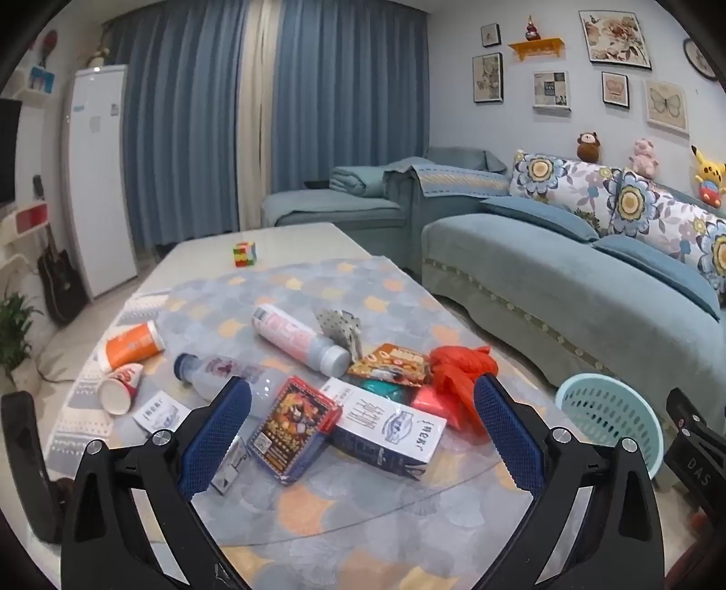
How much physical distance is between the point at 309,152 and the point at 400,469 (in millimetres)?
2366

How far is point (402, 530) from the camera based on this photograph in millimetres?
171

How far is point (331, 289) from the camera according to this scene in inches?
22.59

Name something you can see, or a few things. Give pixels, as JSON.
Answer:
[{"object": "white fridge", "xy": [98, 173]}]

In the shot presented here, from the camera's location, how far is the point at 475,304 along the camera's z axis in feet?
3.65

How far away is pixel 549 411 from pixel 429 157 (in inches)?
98.60

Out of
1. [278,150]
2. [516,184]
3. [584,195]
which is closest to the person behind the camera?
[584,195]

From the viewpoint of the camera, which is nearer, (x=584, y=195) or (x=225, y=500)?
(x=225, y=500)

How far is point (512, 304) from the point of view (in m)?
0.92

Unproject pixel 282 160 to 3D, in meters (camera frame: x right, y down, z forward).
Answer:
(-0.660, -1.145, 2.019)

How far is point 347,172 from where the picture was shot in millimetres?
1691

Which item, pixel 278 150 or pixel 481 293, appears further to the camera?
pixel 278 150

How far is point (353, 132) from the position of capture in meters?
2.13

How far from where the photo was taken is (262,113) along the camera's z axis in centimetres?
177.4

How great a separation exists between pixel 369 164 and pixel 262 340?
2.30 metres

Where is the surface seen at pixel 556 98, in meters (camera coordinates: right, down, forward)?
(1.230, -1.291, 1.100)

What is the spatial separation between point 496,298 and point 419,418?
0.89 m

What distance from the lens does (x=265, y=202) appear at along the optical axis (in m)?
1.81
